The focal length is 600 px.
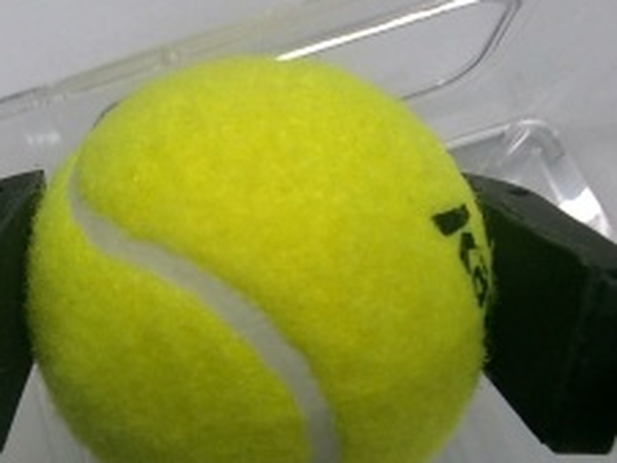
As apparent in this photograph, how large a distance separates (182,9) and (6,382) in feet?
0.494

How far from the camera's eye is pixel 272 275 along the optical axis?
71 millimetres

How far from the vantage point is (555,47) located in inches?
7.41

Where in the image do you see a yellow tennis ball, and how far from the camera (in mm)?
(259, 289), 71 mm

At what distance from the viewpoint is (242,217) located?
72 mm

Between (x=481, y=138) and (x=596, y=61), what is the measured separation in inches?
1.61

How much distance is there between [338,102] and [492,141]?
4.05 inches

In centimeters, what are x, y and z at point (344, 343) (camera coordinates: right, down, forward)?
(0.4, 1.4, 7.4)

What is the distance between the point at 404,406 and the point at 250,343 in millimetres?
23

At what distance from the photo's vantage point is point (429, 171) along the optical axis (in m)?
0.087

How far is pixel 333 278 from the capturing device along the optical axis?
73 mm

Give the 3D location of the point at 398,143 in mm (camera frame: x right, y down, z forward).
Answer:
(12, -12, 86)

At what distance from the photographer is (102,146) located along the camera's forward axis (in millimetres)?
80

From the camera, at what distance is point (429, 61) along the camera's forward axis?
184 millimetres

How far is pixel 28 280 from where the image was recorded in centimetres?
8.5
